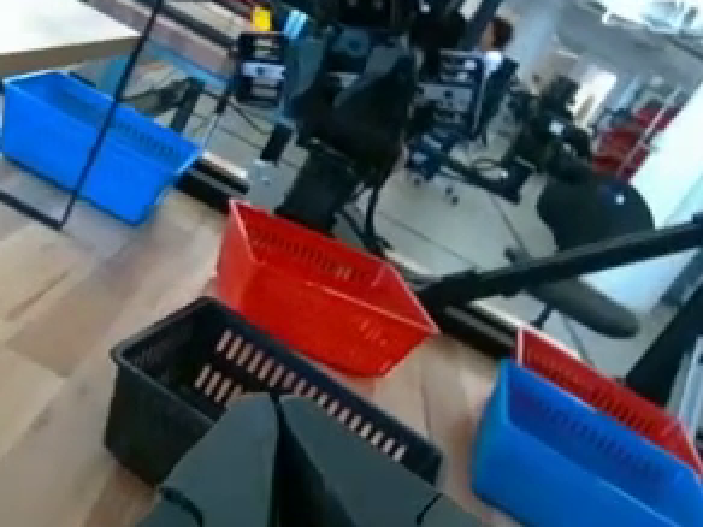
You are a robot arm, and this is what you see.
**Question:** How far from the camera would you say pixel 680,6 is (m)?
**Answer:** I'd say 3.556 m.

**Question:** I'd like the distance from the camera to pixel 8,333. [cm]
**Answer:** It's about 39.0 cm away.

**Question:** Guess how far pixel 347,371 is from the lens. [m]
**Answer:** Looks like 0.583 m.

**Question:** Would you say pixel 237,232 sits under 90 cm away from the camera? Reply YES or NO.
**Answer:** YES

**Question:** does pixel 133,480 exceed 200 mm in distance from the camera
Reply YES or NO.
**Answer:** YES

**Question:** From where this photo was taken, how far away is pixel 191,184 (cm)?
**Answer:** Depth: 75.1 cm.

